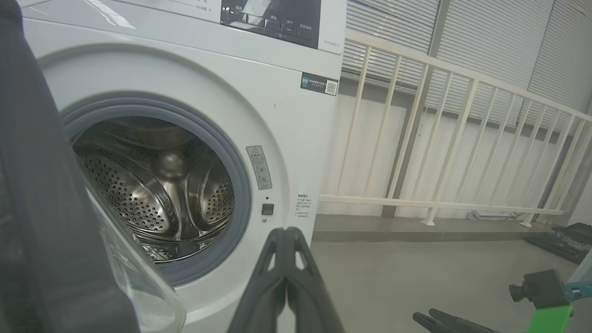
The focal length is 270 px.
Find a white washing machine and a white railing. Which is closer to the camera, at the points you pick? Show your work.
White washing machine: at (194, 81), depth: about 37.5 cm
White railing: at (516, 195), depth: about 168.6 cm
Compare the depths: 37.5 < 168.6
Closer: white washing machine
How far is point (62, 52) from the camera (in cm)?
31.1
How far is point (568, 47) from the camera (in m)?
1.570
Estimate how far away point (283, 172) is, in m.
0.468
